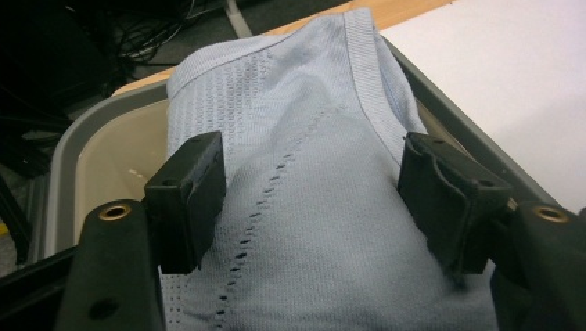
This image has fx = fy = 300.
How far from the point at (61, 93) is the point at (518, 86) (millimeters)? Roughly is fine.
1471
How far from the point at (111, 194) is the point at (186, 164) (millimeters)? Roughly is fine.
137
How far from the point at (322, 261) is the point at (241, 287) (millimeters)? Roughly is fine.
24
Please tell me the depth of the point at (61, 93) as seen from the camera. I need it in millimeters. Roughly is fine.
1187
